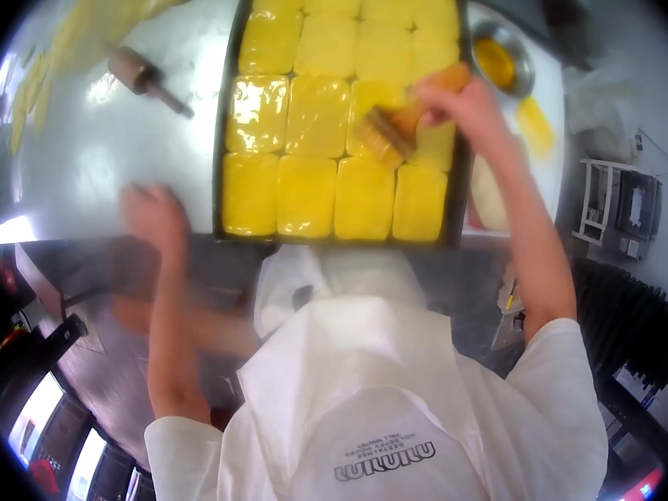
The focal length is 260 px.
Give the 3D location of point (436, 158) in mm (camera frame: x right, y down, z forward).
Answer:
(174, -156, 392)

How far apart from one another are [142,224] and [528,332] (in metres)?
0.622

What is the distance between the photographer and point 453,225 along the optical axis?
1.336ft

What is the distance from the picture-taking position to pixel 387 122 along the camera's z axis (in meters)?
0.347

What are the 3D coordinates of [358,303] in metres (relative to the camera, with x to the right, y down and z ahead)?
(0.030, 0.065, 0.310)

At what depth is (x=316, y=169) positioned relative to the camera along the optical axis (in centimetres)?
39.0

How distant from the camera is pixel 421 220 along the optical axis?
1.404 ft

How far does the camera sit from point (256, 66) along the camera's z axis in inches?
12.45

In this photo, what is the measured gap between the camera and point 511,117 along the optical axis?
0.450 metres

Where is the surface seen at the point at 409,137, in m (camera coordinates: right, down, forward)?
(0.110, -0.166, 0.339)

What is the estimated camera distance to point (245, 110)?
34.5cm

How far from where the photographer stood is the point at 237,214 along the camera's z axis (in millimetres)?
396

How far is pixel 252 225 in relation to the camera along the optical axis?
40.6 cm
